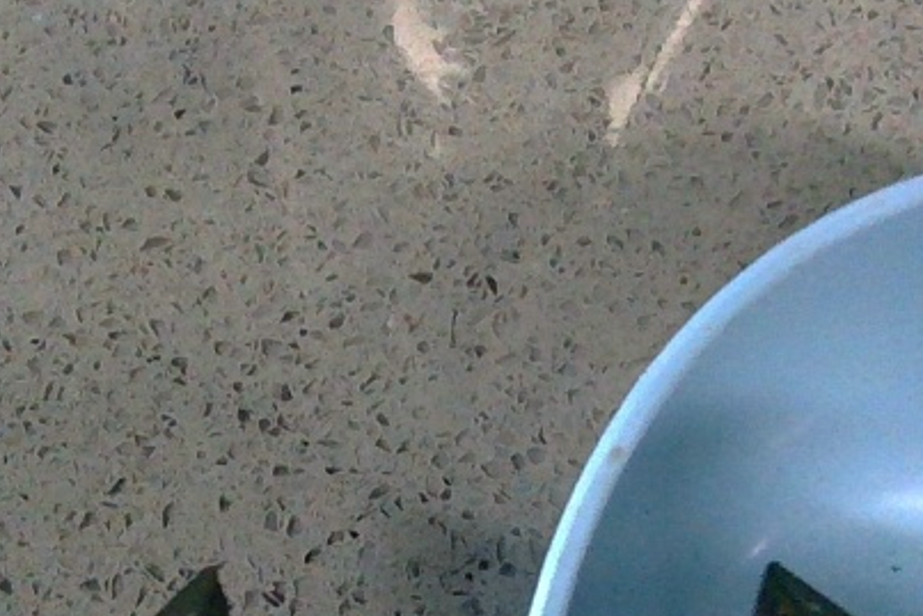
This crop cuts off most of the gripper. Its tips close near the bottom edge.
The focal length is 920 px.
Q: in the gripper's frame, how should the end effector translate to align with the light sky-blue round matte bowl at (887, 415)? right by 2.4 inches / up by 0.2 inches
